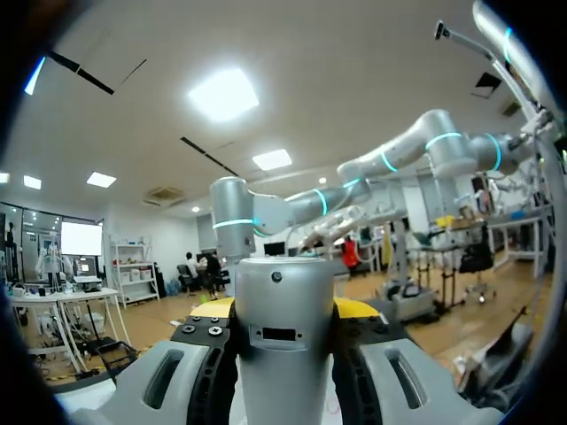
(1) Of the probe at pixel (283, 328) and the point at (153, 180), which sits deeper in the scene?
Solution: The point at (153, 180).
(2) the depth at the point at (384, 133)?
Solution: 2.72m.
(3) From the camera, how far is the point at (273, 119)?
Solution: 2.23m.
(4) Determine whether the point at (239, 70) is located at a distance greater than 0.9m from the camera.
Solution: Yep.
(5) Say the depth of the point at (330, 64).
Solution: 1.38m.
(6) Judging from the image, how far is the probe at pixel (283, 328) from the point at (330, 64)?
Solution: 2.12m.
